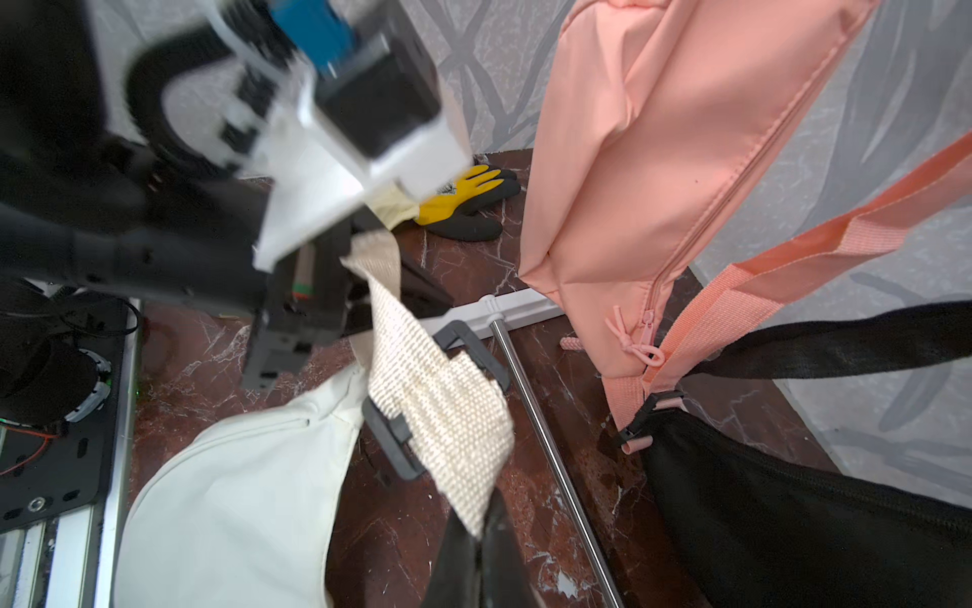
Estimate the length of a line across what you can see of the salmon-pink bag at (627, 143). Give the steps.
Physical span ≈ 13.3 cm
Edges: (545, 95), (737, 207)
Span in the image = √((737 - 545)² + (207 - 95)²) = 222 px
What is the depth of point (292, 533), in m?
0.267
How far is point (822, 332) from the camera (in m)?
0.188
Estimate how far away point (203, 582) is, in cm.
25.9
